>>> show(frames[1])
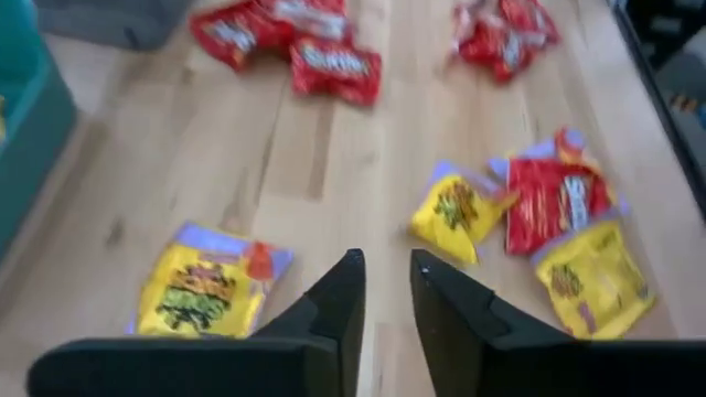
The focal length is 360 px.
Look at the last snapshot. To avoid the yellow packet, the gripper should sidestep left.
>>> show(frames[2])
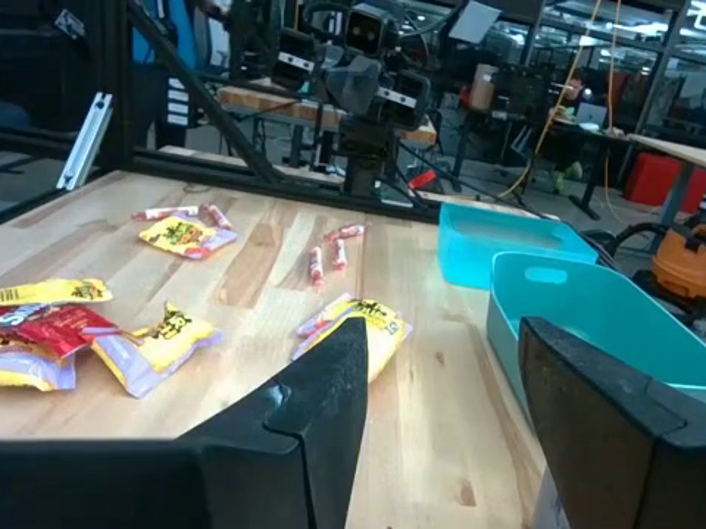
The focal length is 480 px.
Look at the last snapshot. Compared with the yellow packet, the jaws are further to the right in the image.
